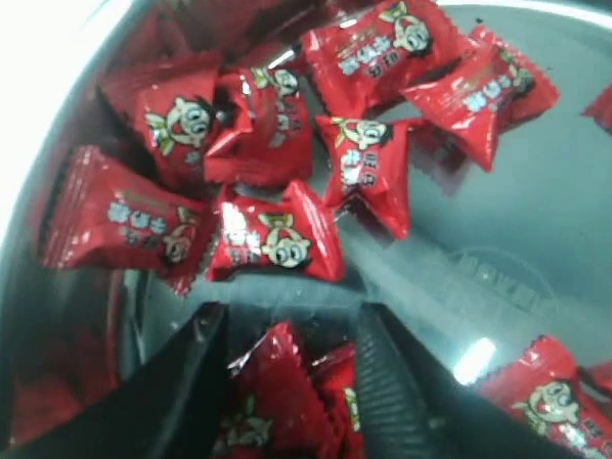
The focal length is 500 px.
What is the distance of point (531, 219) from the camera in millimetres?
145

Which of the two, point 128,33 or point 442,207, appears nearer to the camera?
point 128,33

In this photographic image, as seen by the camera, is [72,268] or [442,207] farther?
[442,207]

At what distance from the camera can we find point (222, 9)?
0.13 meters

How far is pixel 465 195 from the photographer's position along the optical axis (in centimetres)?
14.5

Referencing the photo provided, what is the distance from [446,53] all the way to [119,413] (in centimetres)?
11.7

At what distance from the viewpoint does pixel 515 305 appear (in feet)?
0.47

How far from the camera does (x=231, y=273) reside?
13.3cm

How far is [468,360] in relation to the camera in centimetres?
14.0

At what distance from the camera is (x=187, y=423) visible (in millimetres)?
80

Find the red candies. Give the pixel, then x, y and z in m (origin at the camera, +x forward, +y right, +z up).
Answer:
(278, 389), at (0.117, -0.006, -0.036)

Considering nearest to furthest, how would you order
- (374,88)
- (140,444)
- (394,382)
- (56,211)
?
(140,444)
(394,382)
(56,211)
(374,88)

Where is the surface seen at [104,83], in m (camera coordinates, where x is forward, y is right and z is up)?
(0.114, -0.046, 0.033)

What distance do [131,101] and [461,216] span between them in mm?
93

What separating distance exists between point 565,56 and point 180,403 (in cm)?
14.1

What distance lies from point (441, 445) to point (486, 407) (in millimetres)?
15

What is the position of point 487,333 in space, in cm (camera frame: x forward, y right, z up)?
(14.1, 5.0, -2.8)

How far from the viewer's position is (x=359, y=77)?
0.13 m
